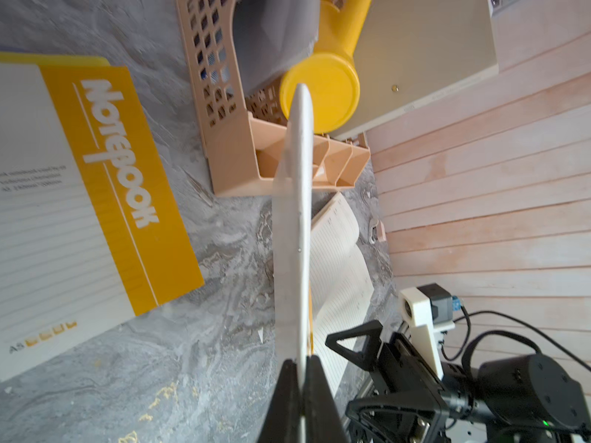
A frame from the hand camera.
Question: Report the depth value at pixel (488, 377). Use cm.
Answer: 26.5

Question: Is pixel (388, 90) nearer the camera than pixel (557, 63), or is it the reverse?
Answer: pixel (388, 90)

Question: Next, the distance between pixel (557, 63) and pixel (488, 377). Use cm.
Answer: 65.0

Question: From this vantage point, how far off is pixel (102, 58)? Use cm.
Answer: 25.6

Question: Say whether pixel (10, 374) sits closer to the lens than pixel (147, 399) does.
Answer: Yes

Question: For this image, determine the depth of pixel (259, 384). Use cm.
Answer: 33.6

